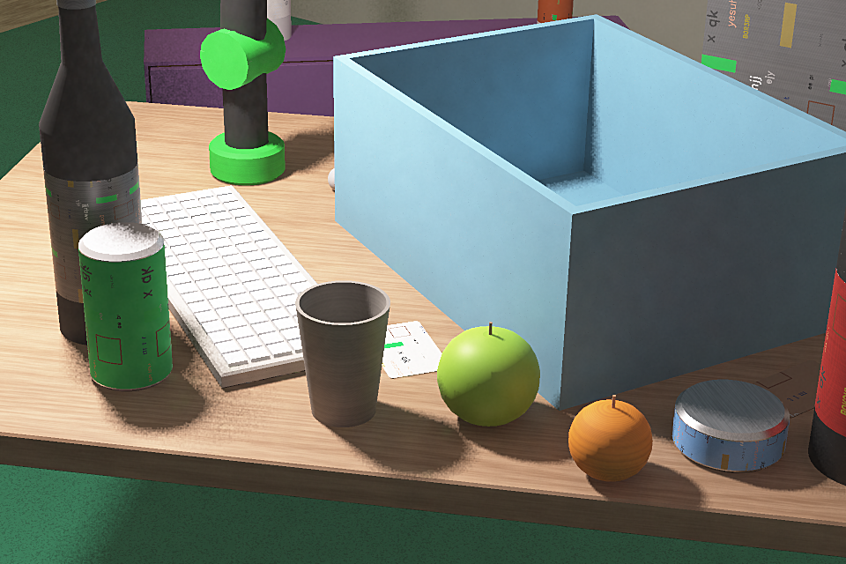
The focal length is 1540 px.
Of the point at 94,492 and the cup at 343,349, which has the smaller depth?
Pretty sure it's the cup at 343,349.
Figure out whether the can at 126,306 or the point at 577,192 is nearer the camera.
Should be the can at 126,306.
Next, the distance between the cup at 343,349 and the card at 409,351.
Roughly 0.15 m in a straight line.
